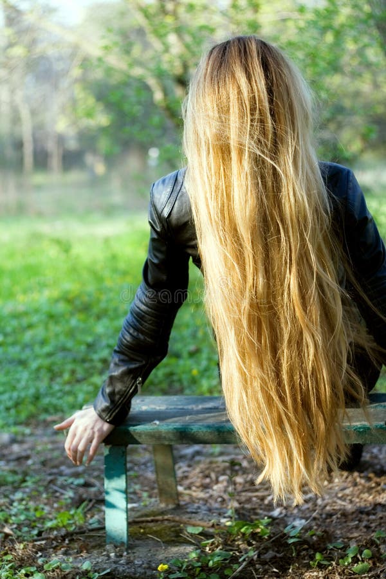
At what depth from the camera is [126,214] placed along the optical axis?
18406 mm

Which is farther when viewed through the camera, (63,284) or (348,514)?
(63,284)

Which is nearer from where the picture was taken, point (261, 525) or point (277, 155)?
point (277, 155)

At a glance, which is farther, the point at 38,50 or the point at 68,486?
the point at 38,50

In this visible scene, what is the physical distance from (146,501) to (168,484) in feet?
0.69

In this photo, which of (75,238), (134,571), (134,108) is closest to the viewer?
(134,571)

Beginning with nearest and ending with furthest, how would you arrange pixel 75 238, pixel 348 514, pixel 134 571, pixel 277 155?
pixel 277 155
pixel 134 571
pixel 348 514
pixel 75 238

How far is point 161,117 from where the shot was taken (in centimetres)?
755

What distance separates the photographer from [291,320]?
1.81 metres

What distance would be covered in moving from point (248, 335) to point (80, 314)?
4.83 metres

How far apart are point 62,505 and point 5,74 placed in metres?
7.01

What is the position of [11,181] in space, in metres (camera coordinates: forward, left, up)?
(19.83, 5.86, 3.50)

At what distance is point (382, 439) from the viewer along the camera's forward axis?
204cm

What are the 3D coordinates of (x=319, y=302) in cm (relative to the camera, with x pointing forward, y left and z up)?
(181, -37, -4)

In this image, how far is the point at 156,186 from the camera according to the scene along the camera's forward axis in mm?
1981

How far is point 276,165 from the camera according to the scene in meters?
1.74

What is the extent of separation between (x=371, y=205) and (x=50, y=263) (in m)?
4.76

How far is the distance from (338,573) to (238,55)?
1.65m

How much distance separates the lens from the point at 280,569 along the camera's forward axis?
2096mm

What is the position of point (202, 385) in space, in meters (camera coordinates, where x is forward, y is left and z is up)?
(4.45, -0.07, -0.70)

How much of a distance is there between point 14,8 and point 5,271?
11.4 ft

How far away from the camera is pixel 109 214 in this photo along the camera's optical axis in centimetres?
1852

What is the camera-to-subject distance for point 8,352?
554cm
